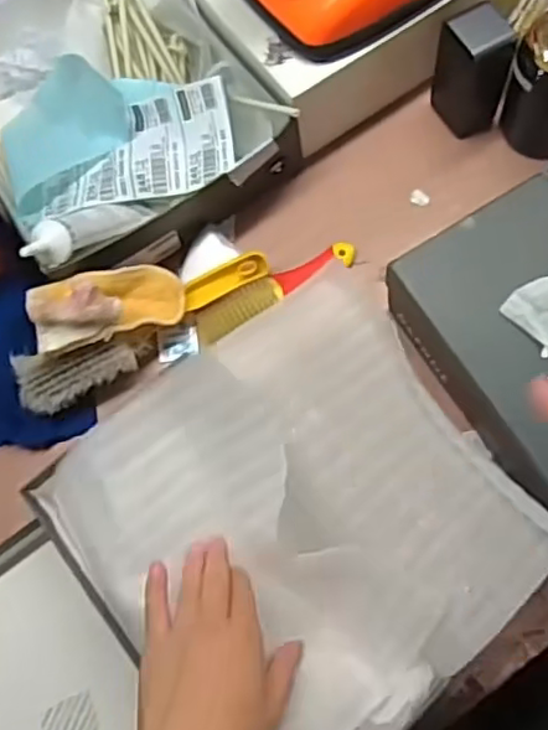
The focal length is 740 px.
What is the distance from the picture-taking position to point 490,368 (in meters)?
0.557

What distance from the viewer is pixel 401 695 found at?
530mm

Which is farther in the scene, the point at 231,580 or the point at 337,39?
the point at 337,39

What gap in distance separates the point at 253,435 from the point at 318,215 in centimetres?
27.6

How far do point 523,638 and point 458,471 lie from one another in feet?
0.498

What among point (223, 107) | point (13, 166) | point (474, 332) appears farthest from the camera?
point (13, 166)

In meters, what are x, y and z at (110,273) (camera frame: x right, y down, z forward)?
(-0.133, -0.077, 0.616)

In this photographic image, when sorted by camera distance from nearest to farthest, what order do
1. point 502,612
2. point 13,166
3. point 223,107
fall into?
1. point 502,612
2. point 223,107
3. point 13,166

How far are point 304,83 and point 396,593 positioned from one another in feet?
1.367

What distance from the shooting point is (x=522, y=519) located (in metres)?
0.525

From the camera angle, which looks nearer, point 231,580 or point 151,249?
point 231,580

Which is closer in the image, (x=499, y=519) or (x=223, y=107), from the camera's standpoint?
(x=499, y=519)

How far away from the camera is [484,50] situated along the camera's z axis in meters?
0.595

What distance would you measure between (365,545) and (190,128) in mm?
405

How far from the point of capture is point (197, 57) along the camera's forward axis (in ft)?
2.347

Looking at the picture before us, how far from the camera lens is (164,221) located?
2.170 ft

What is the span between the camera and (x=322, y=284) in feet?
1.942

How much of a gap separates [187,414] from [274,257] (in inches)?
8.53

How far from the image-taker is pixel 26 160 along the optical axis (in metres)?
0.733

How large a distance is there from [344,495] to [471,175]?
36.2cm

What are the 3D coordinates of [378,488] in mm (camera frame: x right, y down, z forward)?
(74, 85, 535)

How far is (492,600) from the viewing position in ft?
1.669

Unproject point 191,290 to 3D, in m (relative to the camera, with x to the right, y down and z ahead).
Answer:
(-0.072, -0.067, 0.660)
